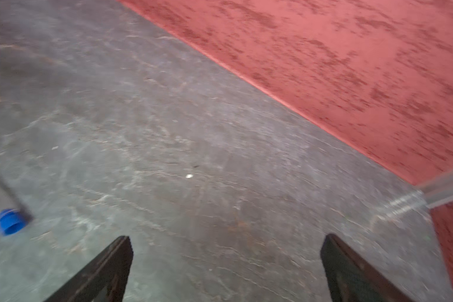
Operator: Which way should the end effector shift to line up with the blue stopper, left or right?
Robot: The blue stopper? left.
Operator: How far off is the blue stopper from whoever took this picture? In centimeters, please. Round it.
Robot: It's roughly 19 cm from the lens.
